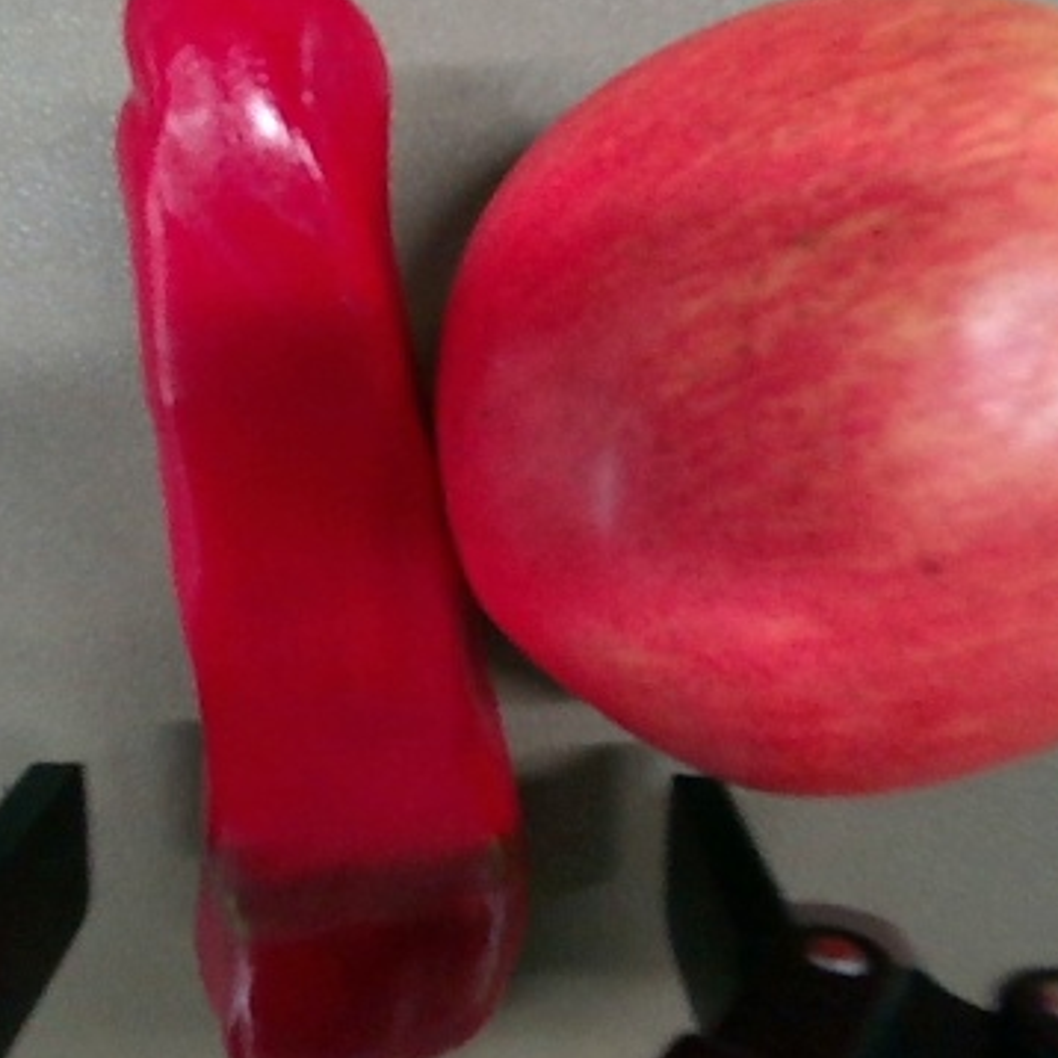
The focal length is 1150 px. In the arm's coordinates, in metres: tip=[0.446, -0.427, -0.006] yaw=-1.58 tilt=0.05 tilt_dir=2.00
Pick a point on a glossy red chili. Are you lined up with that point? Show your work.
Glossy red chili: pixel (364, 879)
Going straight down, the gripper lands at: (377, 853)
Offset right in the image ≈ 0.003 m
Offset up in the image ≈ 0.015 m, ignoring height (the point only appears below the landing spot because of the viewpoint)
Image right, in the arm's axes = (cos(yaw), sin(yaw)) = (cos(-1.58), sin(-1.58)) = (-0.009, -1.000)
Image up, in the arm's axes = (-sin(yaw), cos(yaw)) = (1.000, -0.009)
Move = offset right × image right + offset up × image up = 0.003 × (-0.009, -1.000) + 0.015 × (1.000, -0.009) = (0.015, -0.003) m
Target = tip + move = (0.446, -0.427) + (0.015, -0.003) = (0.461, -0.430) m
Distance to move = √(0.015² + (-0.003)²) = 0.015 m
Lined up (within 0.02 m)? 0.015 < 0.02, so yes
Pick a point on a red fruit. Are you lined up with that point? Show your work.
Red fruit: pixel (870, 415)
Going straight down, the gripper lands at: (377, 853)
Offset right in the image ≈ 0.045 m
Offset up in the image ≈ 0.070 m
Image right, in the arm's axes = (cos(yaw), sin(yaw)) = (cos(-1.58), sin(-1.58)) = (-0.009, -1.000)
Image up, in the arm's axes = (-sin(yaw), cos(yaw)) = (1.000, -0.009)
Move = offset right × image right + offset up × image up = 0.045 × (-0.009, -1.000) + 0.070 × (1.000, -0.009) = (0.070, -0.046) m
Target = tip + move = (0.446, -0.427) + (0.070, -0.046) = (0.516, -0.473) m
Distance to move = √(0.070² + (-0.046)²) = 0.084 m
Lined up (within 0.02 m)? 0.084 ≥ 0.02, so no
